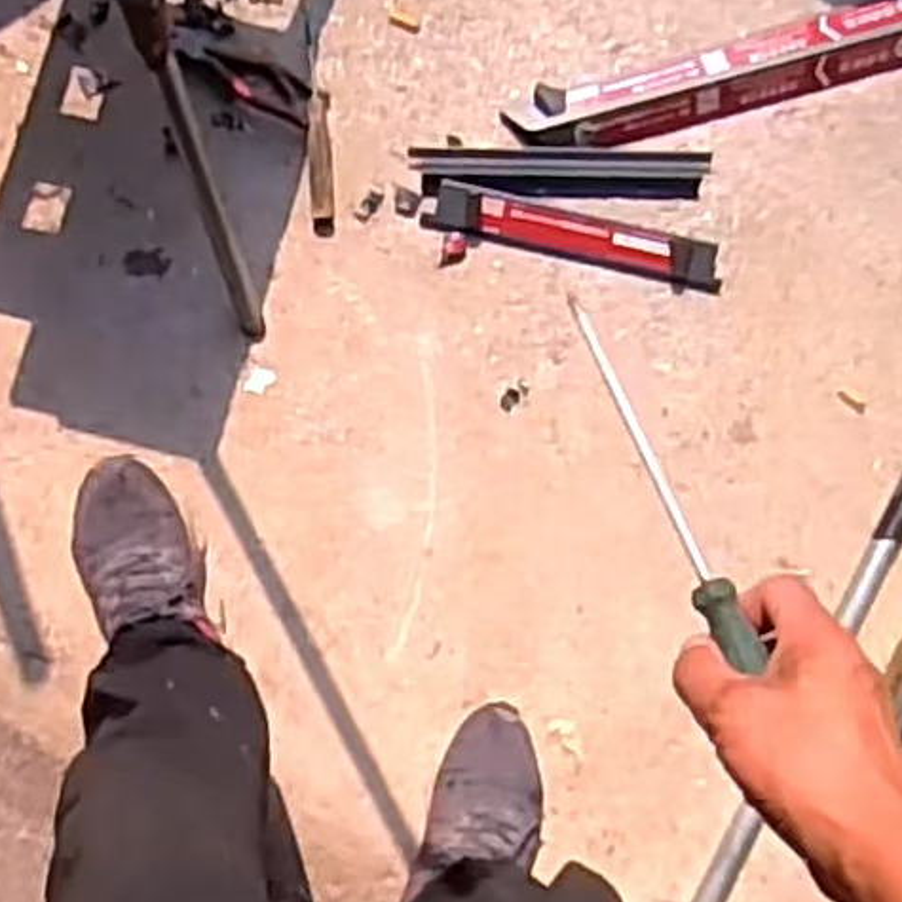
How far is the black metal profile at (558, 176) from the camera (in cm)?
130.3
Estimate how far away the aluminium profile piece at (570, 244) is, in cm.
129.6
